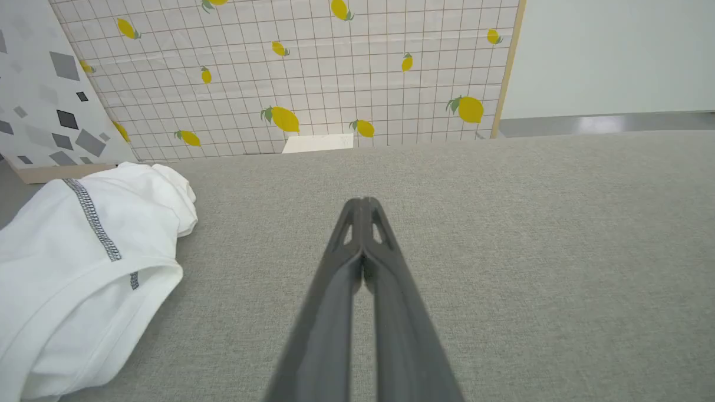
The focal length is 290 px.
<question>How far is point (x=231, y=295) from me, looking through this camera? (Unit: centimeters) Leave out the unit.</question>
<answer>24.9</answer>
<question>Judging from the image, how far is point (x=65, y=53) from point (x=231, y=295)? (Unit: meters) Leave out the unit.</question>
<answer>1.038</answer>
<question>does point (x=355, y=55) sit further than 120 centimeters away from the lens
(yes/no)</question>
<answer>no</answer>
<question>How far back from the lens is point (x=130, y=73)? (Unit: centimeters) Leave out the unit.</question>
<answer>81.5</answer>
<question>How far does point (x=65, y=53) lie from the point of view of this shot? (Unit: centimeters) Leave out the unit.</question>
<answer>76.0</answer>
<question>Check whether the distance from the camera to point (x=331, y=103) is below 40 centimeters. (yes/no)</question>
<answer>no</answer>
